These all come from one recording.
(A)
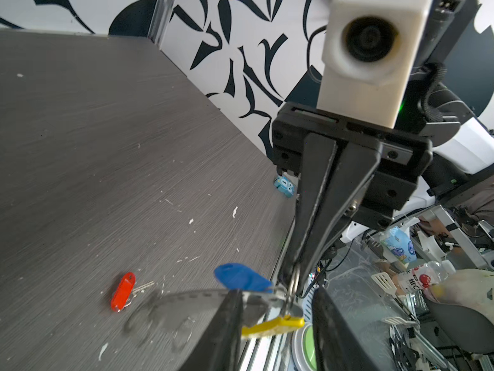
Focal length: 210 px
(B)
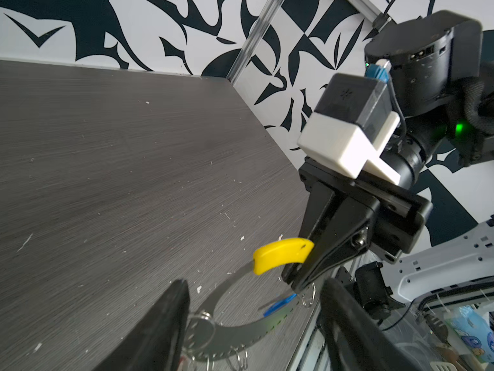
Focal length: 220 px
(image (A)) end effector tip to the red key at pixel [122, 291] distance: 30.9 cm
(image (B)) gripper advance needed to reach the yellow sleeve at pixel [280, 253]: 4.0 cm
